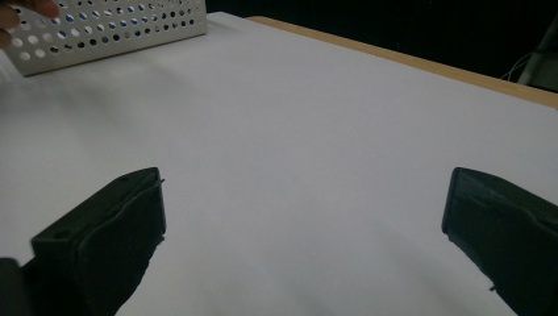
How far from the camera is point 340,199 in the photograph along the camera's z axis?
0.18 meters

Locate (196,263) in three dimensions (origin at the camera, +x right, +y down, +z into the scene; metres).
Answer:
(-0.041, 0.054, 0.144)

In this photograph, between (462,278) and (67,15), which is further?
(67,15)

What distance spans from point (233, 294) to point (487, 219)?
0.347 ft

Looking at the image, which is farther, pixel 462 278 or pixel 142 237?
pixel 462 278

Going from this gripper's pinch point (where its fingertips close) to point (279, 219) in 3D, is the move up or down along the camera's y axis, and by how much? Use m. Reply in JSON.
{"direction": "down", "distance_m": 0.029}

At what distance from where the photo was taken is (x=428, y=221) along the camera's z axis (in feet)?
0.54

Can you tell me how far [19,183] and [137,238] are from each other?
18.5 cm

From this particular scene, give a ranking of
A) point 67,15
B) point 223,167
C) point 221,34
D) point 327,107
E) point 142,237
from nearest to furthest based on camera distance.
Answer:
point 142,237
point 223,167
point 327,107
point 67,15
point 221,34

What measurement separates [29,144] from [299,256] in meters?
0.24

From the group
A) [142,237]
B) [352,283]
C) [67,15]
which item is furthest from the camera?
[67,15]

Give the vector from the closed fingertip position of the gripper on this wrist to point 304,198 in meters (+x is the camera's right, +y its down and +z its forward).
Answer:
(0.008, 0.019, 0.067)

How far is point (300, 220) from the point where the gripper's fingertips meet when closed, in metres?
0.06

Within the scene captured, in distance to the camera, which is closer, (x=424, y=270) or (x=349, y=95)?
(x=424, y=270)

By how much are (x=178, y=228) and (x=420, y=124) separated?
0.695 feet

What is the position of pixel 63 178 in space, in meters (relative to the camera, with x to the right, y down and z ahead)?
(-0.148, 0.014, 0.196)

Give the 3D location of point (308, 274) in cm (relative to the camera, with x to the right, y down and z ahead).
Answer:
(1.5, 5.7, 13.9)

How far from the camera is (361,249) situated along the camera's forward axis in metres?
0.15

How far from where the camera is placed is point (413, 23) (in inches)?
53.82

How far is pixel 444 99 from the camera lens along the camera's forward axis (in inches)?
11.32

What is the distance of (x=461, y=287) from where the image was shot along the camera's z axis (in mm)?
134

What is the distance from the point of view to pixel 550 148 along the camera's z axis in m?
0.22

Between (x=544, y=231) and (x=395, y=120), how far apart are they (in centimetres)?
20.5

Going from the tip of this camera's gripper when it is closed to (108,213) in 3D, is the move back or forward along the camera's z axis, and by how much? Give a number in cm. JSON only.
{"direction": "back", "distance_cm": 4.9}

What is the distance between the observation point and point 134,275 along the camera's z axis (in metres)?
0.07

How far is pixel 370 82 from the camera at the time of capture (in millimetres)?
322

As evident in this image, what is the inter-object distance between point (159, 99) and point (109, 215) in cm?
25.4
